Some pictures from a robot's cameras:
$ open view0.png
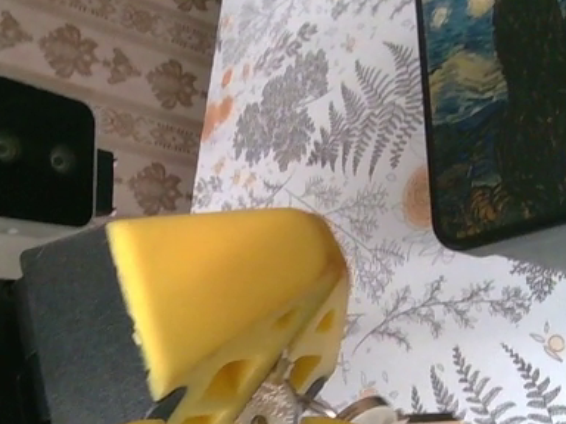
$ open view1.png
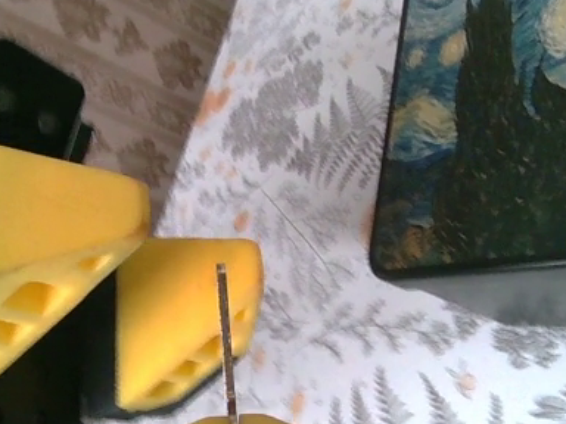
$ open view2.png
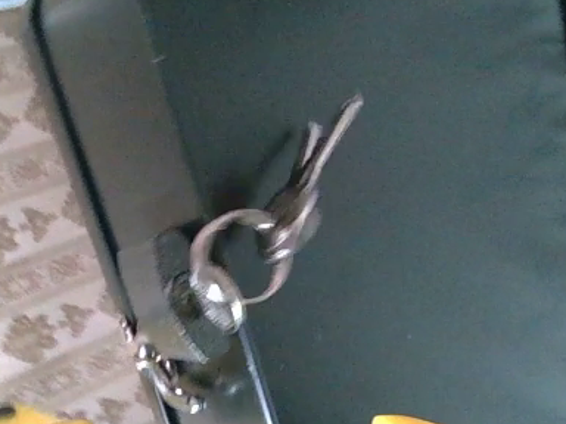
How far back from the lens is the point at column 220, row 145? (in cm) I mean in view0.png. 62.4 cm, roughly.
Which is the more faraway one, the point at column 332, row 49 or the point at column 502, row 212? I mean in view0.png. Farther: the point at column 332, row 49
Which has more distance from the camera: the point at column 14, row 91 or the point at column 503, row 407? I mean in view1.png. It's the point at column 503, row 407.
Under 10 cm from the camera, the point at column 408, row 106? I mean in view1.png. no
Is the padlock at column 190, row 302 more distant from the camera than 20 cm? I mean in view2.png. no
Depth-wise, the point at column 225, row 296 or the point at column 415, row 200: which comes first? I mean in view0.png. the point at column 225, row 296
